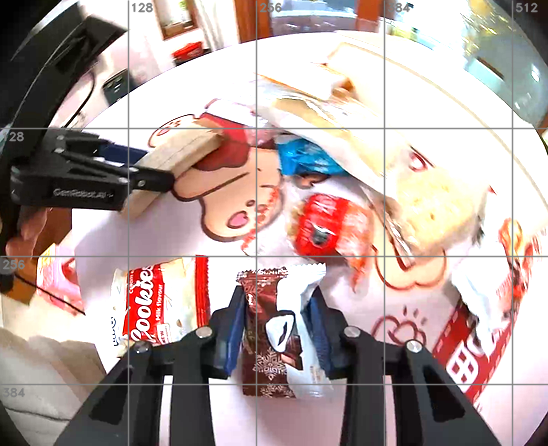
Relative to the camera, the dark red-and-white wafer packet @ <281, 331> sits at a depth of 9.6cm.
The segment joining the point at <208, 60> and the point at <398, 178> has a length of 47.1cm.
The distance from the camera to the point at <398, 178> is 13.2cm.
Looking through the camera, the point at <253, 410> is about 9.2cm away.
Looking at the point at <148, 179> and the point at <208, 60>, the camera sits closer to the point at <148, 179>.
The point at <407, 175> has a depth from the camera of 13.6cm.
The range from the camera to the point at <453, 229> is 10.9cm.
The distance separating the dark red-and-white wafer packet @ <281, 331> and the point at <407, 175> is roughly 13.8cm.
